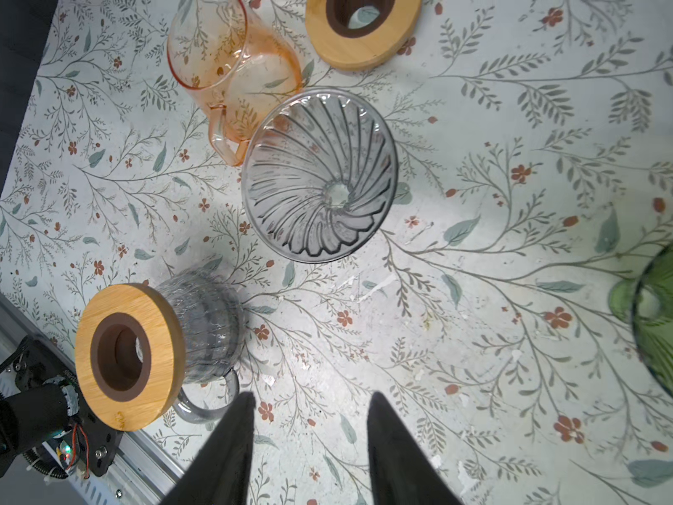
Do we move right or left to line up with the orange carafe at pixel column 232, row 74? left
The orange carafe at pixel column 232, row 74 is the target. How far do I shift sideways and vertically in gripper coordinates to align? left 56 mm, up 99 mm
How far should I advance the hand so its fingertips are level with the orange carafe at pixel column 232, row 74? roughly 181 mm
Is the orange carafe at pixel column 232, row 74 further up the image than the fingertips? yes
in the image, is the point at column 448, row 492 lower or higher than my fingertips lower
